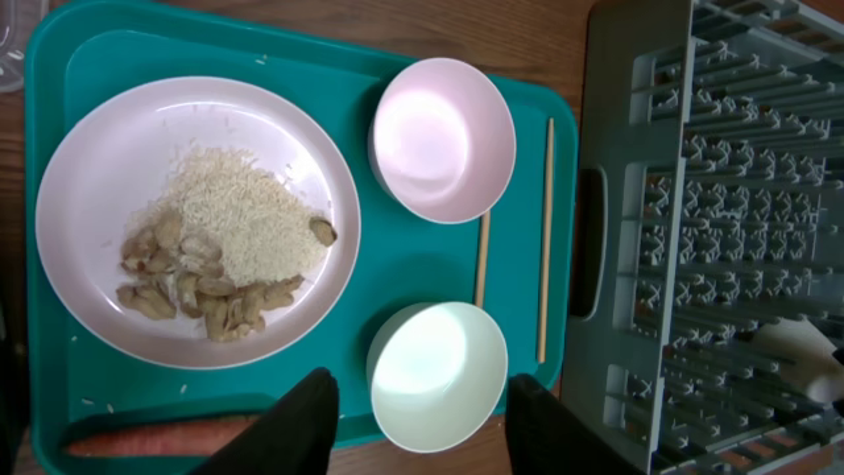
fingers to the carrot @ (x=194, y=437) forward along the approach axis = 120 millimetres
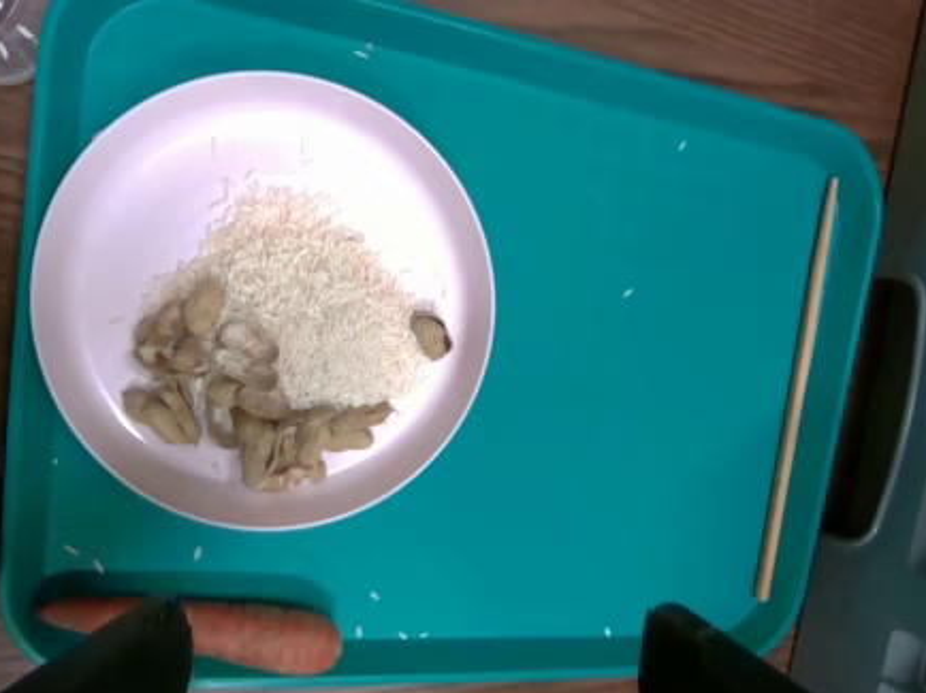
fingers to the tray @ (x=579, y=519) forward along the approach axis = 223 millimetres
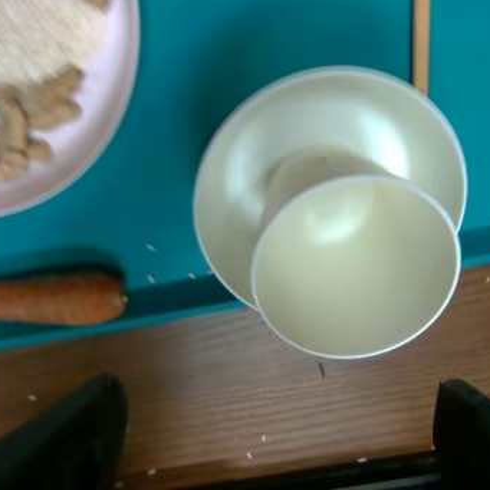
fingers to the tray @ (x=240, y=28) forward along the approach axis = 163 millimetres
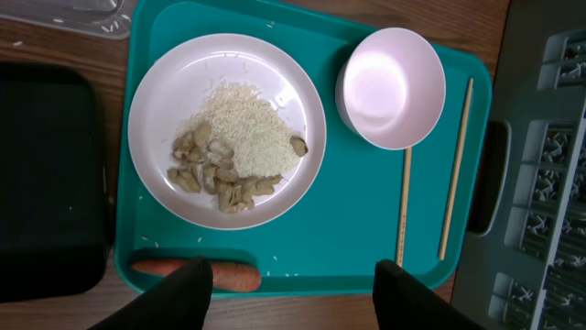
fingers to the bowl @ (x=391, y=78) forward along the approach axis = 278 millimetres
